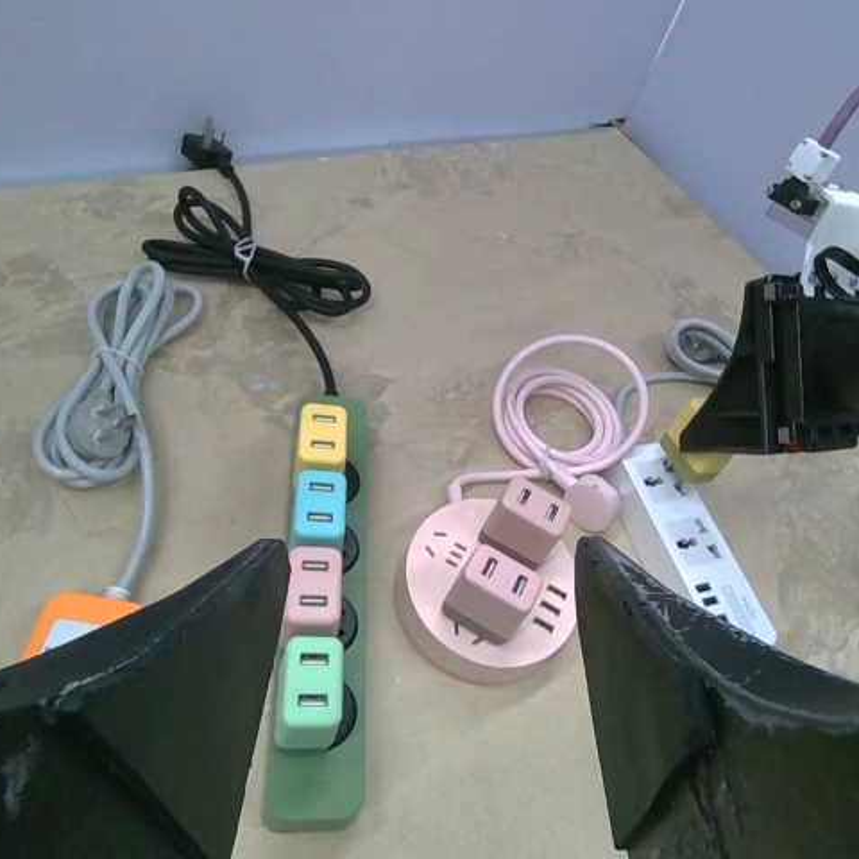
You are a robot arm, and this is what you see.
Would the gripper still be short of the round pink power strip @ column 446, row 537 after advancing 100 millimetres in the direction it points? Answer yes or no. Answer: Yes
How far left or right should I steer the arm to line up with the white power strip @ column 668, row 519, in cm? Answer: right: 14.5
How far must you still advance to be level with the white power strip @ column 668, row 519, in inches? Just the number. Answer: 7.6
